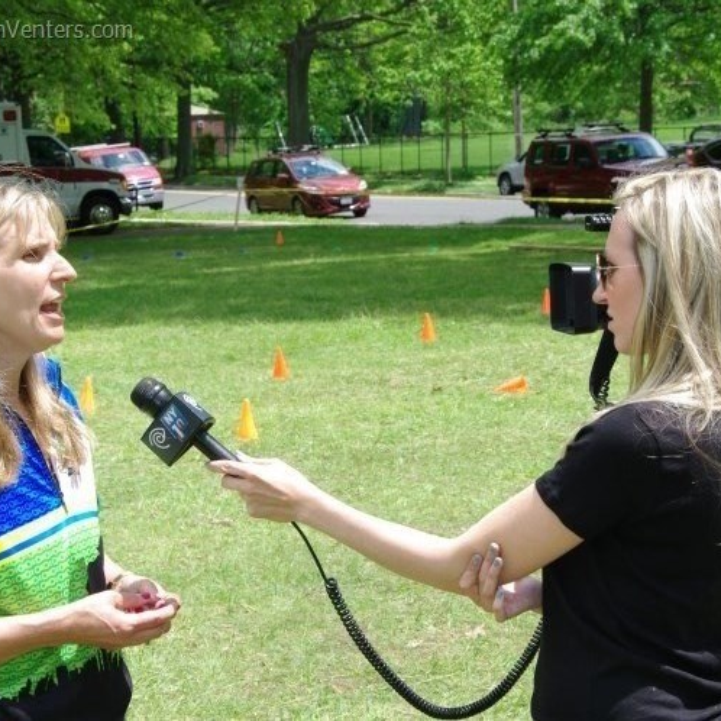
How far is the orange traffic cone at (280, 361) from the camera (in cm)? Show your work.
Edge pixels: (280, 347), (277, 380)
True size ≈ 26.3 cm
Size in pixels = √((280 - 277)² + (380 - 347)²) = 33 px
Focal length ≈ 1380 px
Distance from the camera = focal length × true size / size in pixels = 1380 × 26.3 / 33 = 1099.8 cm
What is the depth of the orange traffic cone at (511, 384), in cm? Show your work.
Edge pixels: (494, 390), (528, 387)
True size ≈ 25.1 cm
Size in pixels = √((528 - 494)² + (390 - 387)²) = 34 px
Distance from the camera = focal length × true size / size in pixels = 1380 × 25.1 / 34 = 1018.8 cm
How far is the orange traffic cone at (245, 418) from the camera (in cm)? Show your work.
Edge pixels: (243, 398), (252, 441)
True size ≈ 28.4 cm
Size in pixels = √((252 - 243)² + (441 - 398)²) = 44 px
Distance from the camera = focal length × true size / size in pixels = 1380 × 28.4 / 44 = 890.7 cm
